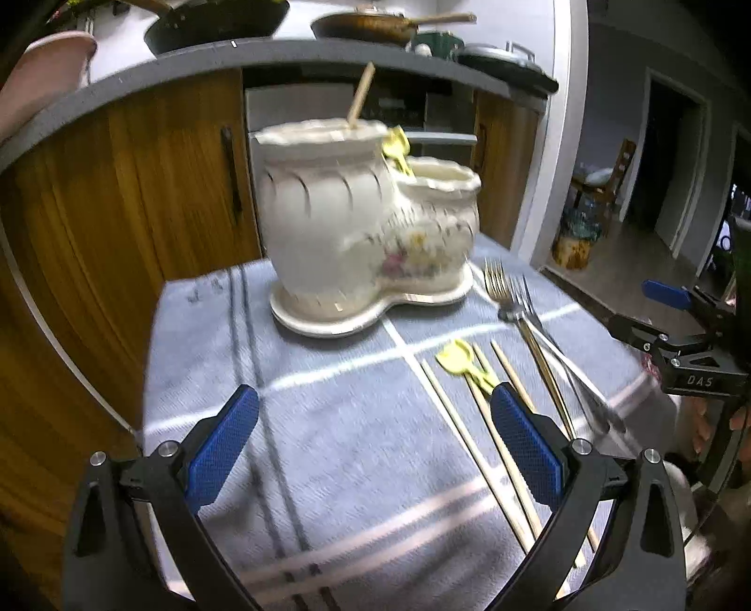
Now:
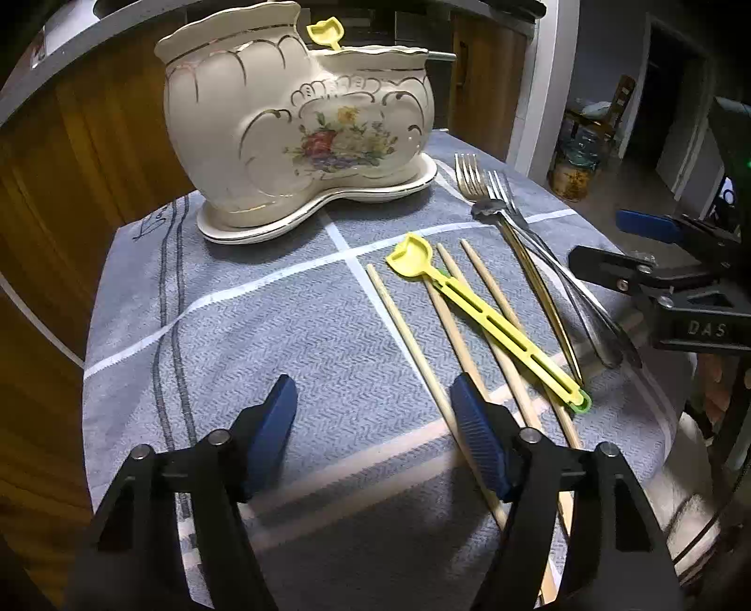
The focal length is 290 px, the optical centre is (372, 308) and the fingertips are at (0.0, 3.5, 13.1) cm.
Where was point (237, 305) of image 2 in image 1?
[317, 388]
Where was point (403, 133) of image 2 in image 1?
[456, 256]
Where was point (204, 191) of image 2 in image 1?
[286, 281]
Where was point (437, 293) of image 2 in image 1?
[476, 387]
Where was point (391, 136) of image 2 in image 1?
[447, 257]
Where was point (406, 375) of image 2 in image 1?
[456, 447]
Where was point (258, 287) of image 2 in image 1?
[334, 374]
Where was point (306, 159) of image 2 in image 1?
[382, 272]
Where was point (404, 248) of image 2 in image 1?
[451, 349]
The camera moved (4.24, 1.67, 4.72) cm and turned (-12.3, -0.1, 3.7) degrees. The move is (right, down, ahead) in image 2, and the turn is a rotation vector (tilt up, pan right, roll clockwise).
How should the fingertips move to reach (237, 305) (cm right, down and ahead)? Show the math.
Same point in image 1: (317, 388)
Lens distortion: too large to triangulate
Estimated depth ~ 15.5 cm
Right of the camera ~ -7.8 cm
Down from the camera ~ -0.2 cm
Offset = (right, down, depth) - fingertips = (-7.8, -0.2, 15.5) - (0.0, 3.5, 13.1) = (-7.8, -3.7, 2.4) cm
If I closed now, would that point be between the fingertips? no
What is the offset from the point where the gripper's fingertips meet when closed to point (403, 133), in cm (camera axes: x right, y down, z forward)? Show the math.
Same point in image 1: (456, 256)
Lens distortion: noticeable, but triangulation still works here
Without the rotation = (456, 256) rotated by (12.3, 0.1, -3.7) degrees = (456, 182)
Parallax in x = 456 - 403 = 53 px
Pixels from centre = 456 - 372 = 84 px
Depth = (focal length * move right - pixels from centre * move ahead) / parallax = (290 * 4.24 - 84 * 4.72) / 53 = (1229.6 - 396.48) / 53 = 833.12 / 53 = 15.7 cm
Right of the camera ~ 2.0 cm
Down from the camera ~ -10.9 cm
Offset = (right, down, depth) - fingertips = (2.0, -10.9, 15.7) - (0.0, 3.5, 13.1) = (2.0, -14.4, 2.6) cm
If I closed now, would that point be between the fingertips? no
